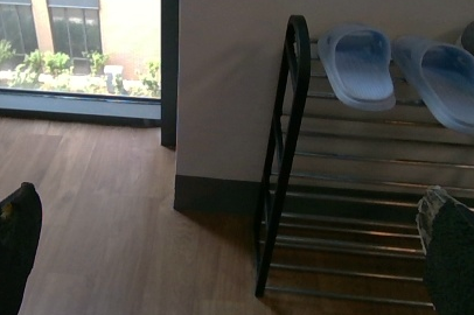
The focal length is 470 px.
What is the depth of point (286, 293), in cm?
89.2
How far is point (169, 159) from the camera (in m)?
1.21
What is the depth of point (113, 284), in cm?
92.0
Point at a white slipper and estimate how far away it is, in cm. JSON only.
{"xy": [354, 49], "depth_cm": 70.2}
